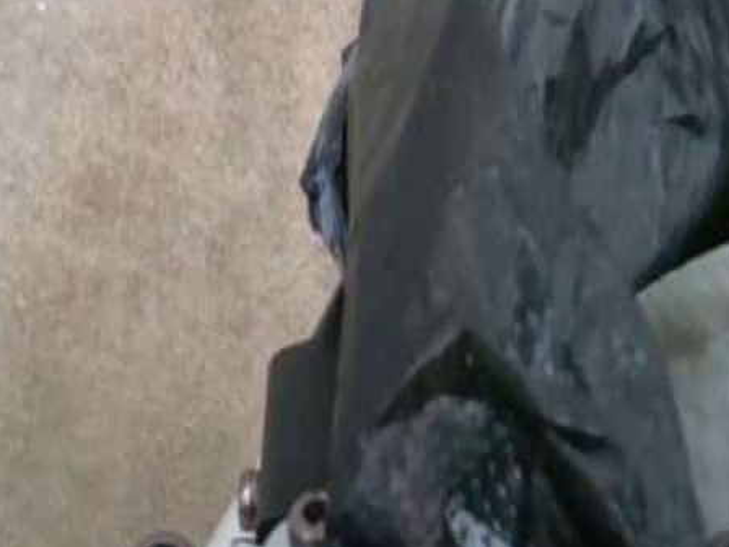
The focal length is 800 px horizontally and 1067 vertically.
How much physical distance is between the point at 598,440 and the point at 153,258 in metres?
0.407

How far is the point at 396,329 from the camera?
93mm

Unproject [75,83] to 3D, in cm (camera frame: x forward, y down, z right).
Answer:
(48.6, -8.8, -17.9)

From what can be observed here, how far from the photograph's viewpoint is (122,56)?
0.507m

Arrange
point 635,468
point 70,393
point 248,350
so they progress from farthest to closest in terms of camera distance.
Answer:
point 248,350 → point 70,393 → point 635,468

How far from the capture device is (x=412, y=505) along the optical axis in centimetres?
8.8

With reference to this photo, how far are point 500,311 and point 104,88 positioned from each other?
1.480 feet

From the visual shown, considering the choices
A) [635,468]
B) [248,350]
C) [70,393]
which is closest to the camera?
[635,468]

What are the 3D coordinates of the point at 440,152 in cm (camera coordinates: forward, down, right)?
(10.0, -1.1, 0.9)

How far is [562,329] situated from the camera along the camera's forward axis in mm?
89

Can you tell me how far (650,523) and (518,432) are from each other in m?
0.015

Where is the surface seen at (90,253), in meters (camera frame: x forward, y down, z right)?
(0.449, -0.009, -0.158)

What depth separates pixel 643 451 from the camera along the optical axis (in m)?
0.085

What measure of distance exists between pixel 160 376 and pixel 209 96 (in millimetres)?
155

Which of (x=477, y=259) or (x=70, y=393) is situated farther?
(x=70, y=393)

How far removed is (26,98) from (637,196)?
43.3 cm

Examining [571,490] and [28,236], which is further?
[28,236]

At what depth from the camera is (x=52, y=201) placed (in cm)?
45.2

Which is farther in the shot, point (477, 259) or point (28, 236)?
point (28, 236)

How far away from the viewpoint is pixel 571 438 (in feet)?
0.276

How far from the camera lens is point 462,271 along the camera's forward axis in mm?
91

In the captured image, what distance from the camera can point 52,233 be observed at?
445 millimetres

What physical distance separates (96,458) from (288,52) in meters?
0.258
